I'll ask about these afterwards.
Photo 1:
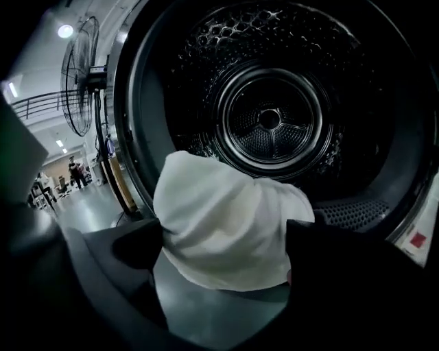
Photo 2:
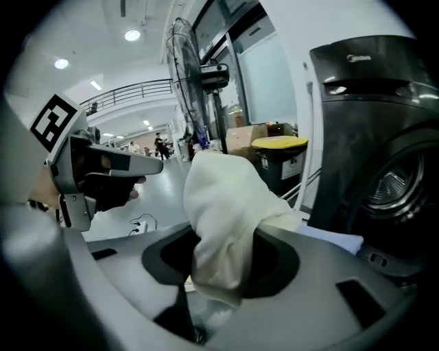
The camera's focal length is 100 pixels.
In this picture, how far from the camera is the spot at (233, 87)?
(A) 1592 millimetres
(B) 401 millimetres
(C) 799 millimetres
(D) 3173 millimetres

A

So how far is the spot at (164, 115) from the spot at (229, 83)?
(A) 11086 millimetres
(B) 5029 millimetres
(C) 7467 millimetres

B

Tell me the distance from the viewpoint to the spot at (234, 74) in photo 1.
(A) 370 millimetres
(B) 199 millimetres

A

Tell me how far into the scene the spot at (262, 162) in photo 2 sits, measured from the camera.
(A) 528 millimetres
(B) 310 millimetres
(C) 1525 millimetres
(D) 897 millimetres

D

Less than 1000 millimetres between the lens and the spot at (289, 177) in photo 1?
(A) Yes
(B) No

A

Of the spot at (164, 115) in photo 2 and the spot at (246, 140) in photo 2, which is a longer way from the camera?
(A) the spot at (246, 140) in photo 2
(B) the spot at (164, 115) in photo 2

B

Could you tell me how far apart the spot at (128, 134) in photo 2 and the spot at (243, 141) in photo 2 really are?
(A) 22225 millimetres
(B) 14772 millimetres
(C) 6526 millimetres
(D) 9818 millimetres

C

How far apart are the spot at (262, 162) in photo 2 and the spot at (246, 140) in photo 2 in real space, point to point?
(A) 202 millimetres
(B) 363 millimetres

B

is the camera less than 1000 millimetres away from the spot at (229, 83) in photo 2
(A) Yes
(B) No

B

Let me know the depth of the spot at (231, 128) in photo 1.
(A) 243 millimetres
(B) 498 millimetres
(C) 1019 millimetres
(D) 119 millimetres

B

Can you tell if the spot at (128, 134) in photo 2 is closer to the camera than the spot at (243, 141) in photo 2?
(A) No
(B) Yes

A

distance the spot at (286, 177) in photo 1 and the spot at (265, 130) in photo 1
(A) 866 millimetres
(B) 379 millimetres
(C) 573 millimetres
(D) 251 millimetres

D

